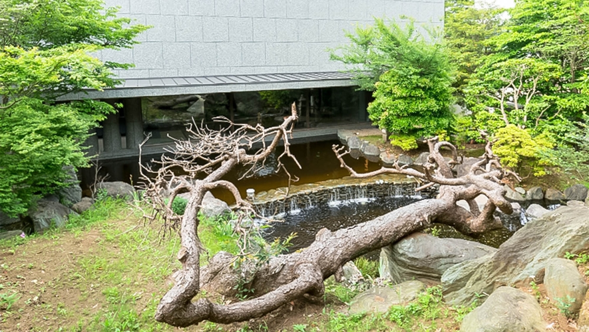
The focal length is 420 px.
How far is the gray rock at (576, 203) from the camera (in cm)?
550.2
